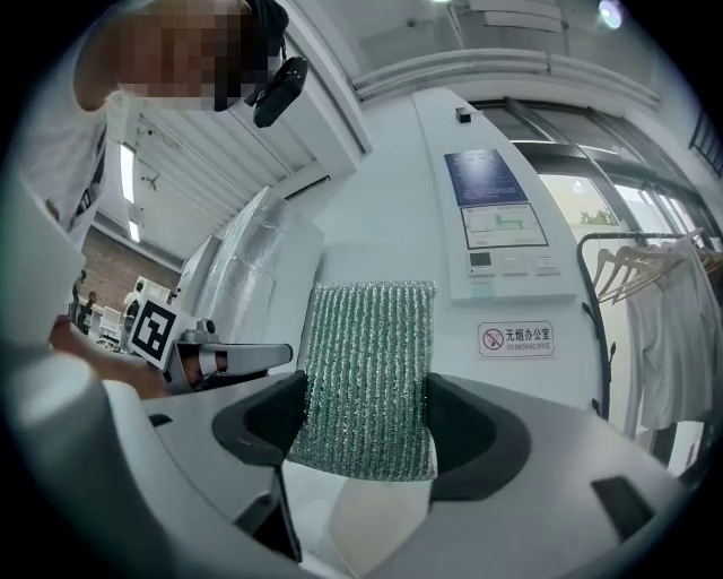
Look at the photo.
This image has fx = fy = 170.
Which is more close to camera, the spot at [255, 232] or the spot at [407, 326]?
the spot at [407, 326]
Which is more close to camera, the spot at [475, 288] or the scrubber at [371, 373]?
the scrubber at [371, 373]
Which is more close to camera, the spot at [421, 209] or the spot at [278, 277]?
the spot at [278, 277]
